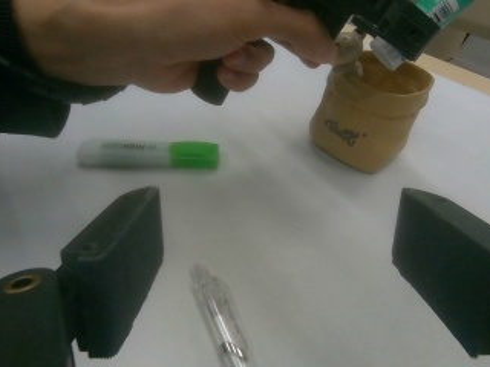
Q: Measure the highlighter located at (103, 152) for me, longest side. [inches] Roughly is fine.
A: Approx. 5in
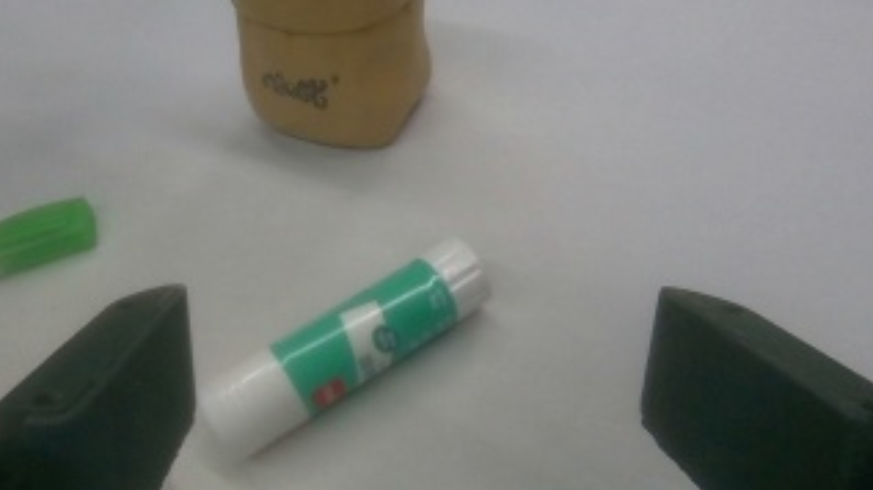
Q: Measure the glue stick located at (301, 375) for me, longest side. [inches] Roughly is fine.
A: Approx. 4in
